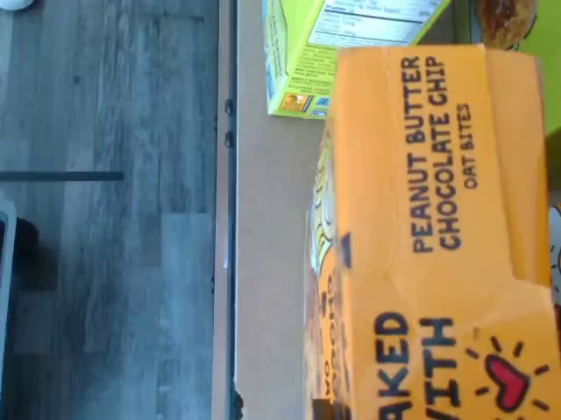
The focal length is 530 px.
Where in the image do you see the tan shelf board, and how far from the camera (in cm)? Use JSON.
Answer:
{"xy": [273, 262], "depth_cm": 26.1}

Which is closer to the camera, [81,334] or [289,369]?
[289,369]

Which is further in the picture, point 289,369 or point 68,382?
point 68,382

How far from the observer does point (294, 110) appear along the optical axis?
269mm

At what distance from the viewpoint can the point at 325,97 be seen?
0.256 meters

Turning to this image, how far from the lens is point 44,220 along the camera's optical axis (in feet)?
3.133

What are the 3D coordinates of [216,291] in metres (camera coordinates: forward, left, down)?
(0.896, 0.121, 0.123)

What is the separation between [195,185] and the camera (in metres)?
1.006

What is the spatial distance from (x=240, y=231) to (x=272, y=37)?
0.096 metres

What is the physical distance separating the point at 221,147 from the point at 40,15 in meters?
0.473

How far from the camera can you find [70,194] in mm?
972

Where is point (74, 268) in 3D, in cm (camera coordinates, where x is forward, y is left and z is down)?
(94.0, 37.8, 8.6)

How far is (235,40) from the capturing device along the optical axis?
0.298 meters

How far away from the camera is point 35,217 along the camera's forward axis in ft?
3.132

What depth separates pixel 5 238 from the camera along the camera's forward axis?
2.252ft

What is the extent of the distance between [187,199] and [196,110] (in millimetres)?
185

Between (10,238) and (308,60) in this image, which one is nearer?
(308,60)

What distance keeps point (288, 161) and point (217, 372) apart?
66.1 cm
